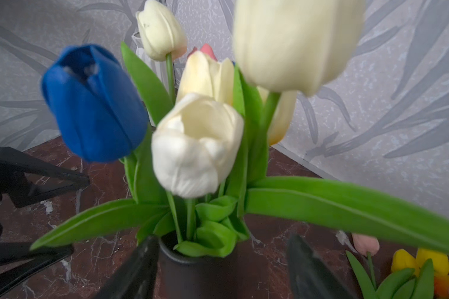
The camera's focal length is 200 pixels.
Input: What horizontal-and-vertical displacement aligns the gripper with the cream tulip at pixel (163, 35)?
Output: left: 41 millimetres / up: 78 millimetres
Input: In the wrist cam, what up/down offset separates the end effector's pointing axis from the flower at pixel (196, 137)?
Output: up: 54 millimetres
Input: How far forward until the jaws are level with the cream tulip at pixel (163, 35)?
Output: 105 millimetres
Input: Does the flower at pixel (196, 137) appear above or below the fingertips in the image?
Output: above
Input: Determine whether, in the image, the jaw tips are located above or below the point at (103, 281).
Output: above
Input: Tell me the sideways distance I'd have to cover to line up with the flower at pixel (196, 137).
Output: left: 7 millimetres
